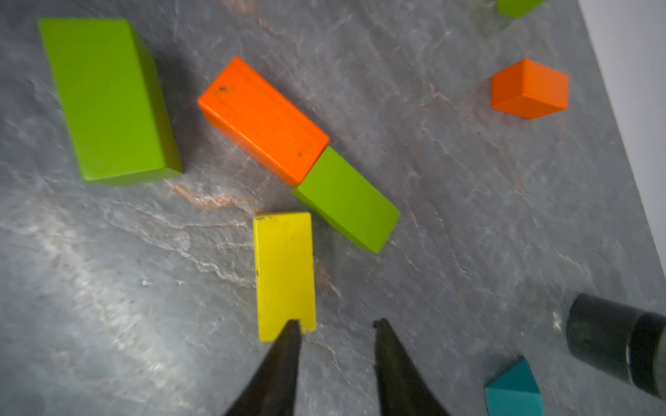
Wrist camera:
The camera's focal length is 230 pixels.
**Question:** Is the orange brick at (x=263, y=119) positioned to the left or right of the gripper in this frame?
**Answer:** left

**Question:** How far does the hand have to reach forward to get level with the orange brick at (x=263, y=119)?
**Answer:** ~61 millimeters

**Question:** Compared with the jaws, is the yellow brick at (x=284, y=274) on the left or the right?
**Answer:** left

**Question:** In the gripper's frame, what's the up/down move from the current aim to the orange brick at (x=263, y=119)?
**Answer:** 71 millimeters up

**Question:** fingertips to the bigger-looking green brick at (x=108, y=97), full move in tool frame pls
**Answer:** 94 millimeters left, then 81 millimeters up, then 41 millimeters forward

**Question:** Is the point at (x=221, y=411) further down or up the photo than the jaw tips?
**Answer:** down

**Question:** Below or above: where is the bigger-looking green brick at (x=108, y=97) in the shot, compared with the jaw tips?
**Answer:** above

